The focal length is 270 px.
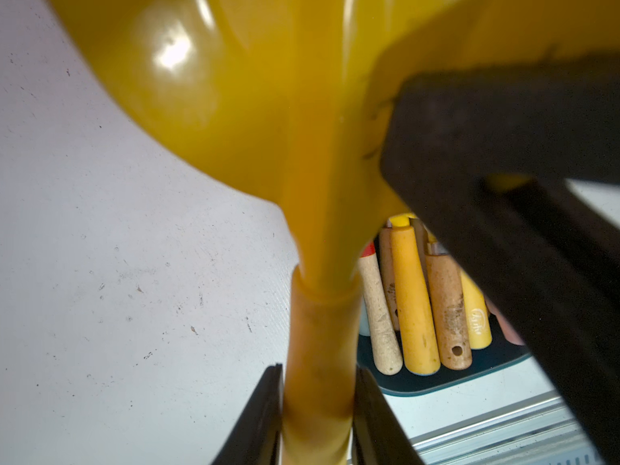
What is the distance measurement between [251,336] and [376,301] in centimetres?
14.1

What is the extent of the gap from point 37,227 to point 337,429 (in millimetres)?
302

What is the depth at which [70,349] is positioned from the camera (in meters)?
0.28

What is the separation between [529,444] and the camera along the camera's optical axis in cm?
32.7

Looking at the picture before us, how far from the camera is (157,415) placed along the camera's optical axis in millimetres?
313

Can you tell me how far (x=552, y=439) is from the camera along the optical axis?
324 millimetres

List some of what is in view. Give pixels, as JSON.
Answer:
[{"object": "yellow shovel", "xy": [260, 118]}]

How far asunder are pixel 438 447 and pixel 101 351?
0.40 meters

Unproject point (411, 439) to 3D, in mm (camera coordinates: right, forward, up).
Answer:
(123, 325, -233)

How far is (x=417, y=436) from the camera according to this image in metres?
0.32

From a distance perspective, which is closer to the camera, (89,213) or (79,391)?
(89,213)

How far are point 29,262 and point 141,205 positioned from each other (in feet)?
0.41

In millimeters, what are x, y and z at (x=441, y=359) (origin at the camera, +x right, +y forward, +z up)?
(96, 197, -87)

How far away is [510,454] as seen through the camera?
1.086ft

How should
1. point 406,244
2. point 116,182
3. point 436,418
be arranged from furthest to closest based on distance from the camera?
point 436,418 > point 116,182 > point 406,244

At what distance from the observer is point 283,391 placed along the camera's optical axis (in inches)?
3.41

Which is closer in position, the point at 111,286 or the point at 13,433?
the point at 111,286

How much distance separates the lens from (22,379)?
29.5cm
